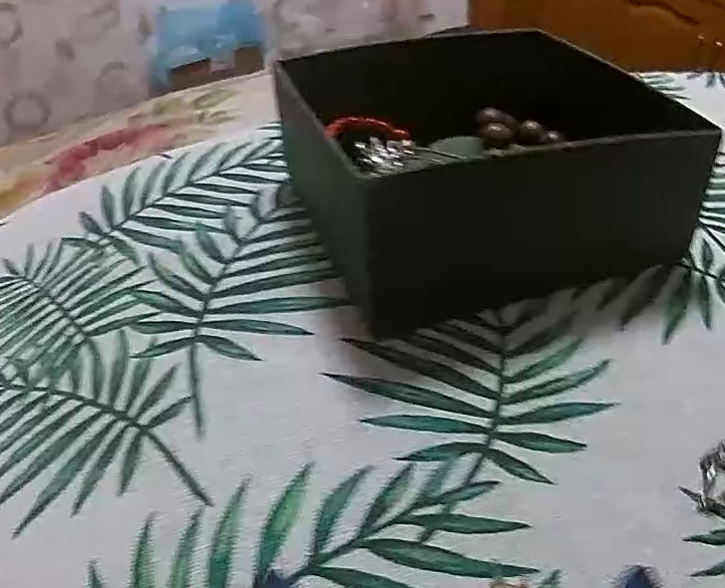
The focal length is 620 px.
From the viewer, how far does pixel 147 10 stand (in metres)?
1.794

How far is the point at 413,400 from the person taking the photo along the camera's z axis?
0.169 metres

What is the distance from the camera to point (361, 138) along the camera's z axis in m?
0.257

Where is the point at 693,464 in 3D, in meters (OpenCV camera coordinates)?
(0.088, 0.043, 0.141)

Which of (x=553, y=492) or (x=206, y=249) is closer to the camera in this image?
(x=553, y=492)

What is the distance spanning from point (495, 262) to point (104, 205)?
196mm

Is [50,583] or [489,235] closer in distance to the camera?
[50,583]

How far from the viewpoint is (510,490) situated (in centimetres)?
14.2

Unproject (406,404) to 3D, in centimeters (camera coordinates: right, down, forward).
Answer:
(1.2, 3.0, 16.8)

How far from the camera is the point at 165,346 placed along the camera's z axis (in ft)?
0.649

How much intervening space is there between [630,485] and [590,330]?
5.9 cm

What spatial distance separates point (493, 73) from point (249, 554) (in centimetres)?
23.3

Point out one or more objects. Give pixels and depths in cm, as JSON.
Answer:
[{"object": "black open box", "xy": [510, 184], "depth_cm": 16.6}]

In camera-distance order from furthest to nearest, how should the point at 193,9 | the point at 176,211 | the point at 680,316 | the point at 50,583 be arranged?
the point at 193,9
the point at 176,211
the point at 680,316
the point at 50,583

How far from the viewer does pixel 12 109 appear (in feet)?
5.716

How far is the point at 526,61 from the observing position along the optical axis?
10.77 inches

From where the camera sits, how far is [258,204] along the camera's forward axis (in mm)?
264

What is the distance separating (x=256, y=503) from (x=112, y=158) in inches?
42.64
